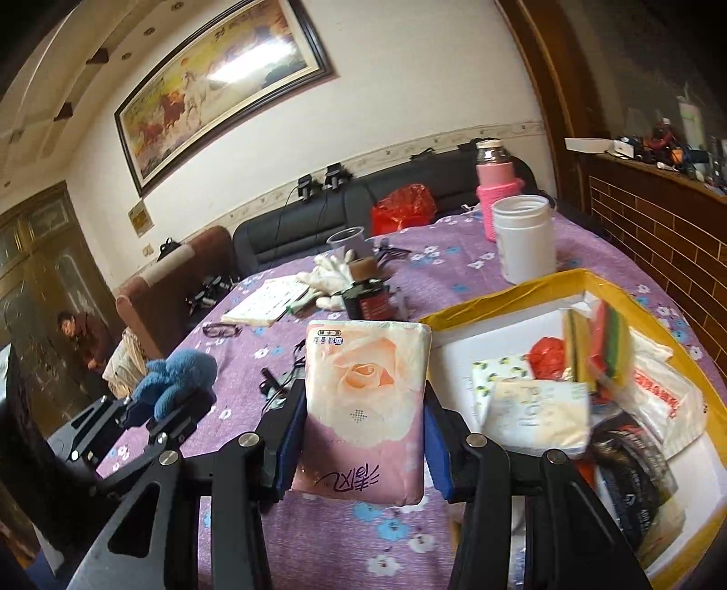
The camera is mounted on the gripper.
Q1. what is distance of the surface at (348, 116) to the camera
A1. 136 cm

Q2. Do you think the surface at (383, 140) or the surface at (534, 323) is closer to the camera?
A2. the surface at (534, 323)

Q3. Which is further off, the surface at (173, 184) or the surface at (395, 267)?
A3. the surface at (173, 184)

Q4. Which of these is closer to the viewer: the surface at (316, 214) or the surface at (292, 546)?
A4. the surface at (292, 546)

